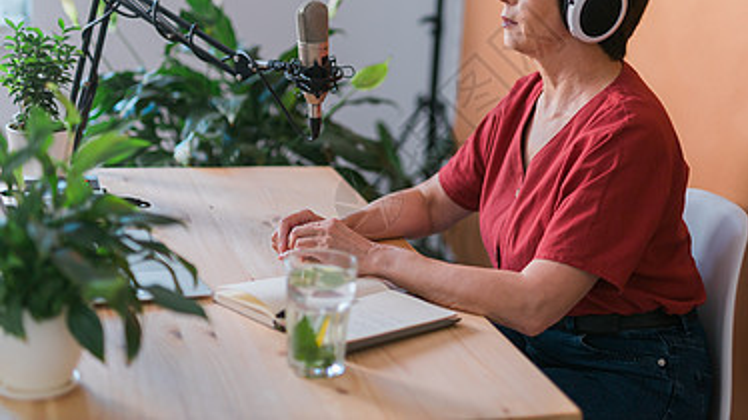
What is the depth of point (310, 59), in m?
1.448
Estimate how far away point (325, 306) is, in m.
1.125
